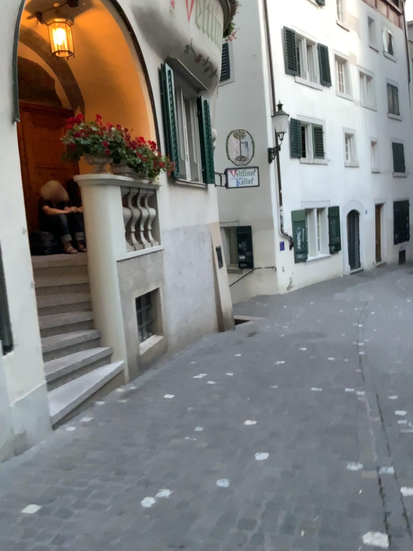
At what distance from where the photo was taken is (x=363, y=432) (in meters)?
3.55

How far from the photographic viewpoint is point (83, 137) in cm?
468

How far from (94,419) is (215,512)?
178 centimetres

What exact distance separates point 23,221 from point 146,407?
1.97 meters

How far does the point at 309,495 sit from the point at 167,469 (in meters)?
0.90

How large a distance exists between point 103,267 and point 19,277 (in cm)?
154

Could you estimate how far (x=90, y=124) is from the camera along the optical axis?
4762mm

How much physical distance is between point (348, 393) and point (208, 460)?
6.52 ft

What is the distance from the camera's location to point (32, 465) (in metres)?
3.01

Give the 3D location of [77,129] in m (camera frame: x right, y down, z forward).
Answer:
(-1.32, -1.44, 4.72)

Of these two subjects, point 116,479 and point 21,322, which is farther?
point 21,322

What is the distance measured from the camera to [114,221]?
4.87 metres

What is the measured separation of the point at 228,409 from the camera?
414cm

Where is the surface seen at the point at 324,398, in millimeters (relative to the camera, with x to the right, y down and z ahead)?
(1147, 1237, 4410)

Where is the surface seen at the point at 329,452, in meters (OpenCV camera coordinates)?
(0.86, 1.28, 3.20)

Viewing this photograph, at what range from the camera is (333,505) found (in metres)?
2.50

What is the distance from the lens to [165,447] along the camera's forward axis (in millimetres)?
3287

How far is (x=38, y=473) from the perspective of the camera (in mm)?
2889

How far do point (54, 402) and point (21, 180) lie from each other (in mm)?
2456
